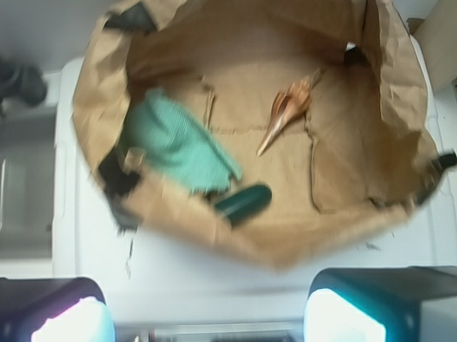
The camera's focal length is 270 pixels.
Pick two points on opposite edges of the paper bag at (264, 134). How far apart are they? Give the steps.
True size ~ 23.8 cm
Edges: (77, 134), (428, 134)
Apparent size = 428 - 77 = 351 px
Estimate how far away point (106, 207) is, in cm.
28.7
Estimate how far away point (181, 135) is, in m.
0.261
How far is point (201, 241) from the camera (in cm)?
15.1
